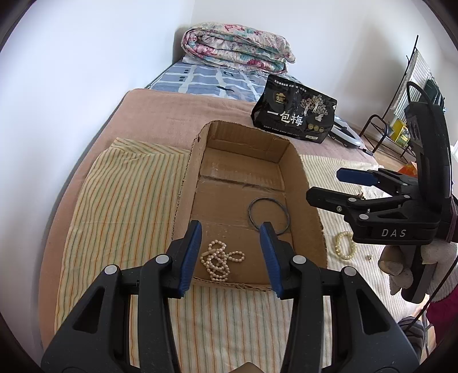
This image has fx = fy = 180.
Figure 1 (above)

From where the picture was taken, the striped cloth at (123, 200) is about 8.8 inches away.
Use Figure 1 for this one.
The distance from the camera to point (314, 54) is 48.7 inches.
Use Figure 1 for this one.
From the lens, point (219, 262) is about 7.7 inches away.
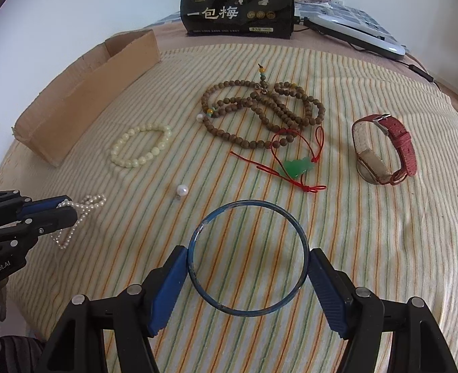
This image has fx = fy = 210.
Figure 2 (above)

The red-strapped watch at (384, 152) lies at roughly 6.1 inches from the camera.
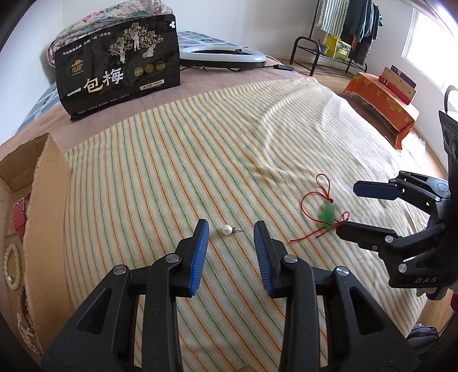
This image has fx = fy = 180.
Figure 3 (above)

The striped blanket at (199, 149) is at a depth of 7.5 inches.
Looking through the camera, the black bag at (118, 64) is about 8.2 inches away.
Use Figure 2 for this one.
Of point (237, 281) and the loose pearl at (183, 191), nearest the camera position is point (237, 281).
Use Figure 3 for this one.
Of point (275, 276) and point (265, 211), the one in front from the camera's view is point (275, 276).
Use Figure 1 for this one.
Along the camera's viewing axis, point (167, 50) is 27.7 inches out.
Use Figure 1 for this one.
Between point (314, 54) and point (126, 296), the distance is 76.8 inches.
